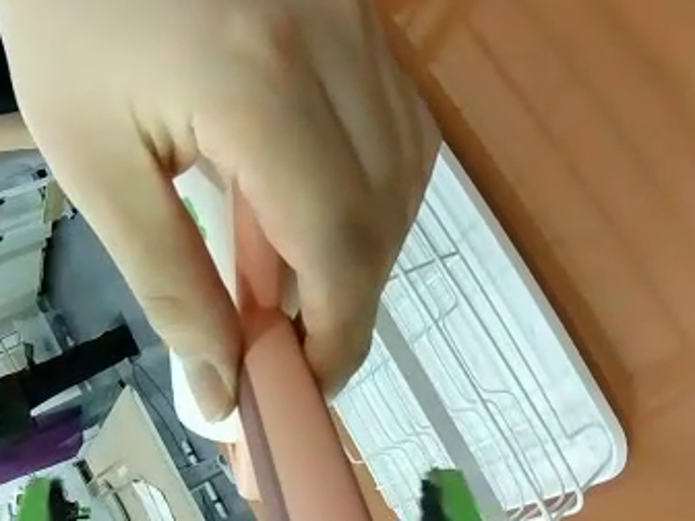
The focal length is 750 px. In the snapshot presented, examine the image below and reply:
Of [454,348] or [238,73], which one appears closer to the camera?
[238,73]

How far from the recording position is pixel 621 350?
1.576ft

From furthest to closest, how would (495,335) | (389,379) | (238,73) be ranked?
(389,379) → (495,335) → (238,73)

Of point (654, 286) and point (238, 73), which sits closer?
point (238, 73)

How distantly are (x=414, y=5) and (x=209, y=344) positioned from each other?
0.390 m

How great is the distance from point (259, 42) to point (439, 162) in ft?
1.194

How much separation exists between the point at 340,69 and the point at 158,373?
155.50 inches

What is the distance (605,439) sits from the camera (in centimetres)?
49.4

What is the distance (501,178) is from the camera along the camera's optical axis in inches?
20.45

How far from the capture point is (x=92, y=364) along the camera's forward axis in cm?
402.0

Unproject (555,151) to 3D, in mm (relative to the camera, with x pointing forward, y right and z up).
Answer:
(476, 136, 71)

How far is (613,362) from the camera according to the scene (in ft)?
1.607

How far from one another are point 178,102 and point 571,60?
32.1cm

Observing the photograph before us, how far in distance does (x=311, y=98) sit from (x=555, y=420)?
0.410m

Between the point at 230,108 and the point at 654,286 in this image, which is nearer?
the point at 230,108

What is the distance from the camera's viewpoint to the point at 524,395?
1.830 ft

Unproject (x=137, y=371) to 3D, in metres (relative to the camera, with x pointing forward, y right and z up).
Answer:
(4.279, -1.238, -0.652)

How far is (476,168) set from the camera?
0.537 m

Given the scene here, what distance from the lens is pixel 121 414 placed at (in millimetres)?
2113

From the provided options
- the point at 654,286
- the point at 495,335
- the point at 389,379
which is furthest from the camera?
the point at 389,379

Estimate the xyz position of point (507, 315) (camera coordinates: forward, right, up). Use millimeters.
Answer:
(543, 118, -39)

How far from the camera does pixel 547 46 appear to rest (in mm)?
451

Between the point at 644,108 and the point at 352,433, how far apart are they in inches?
19.64
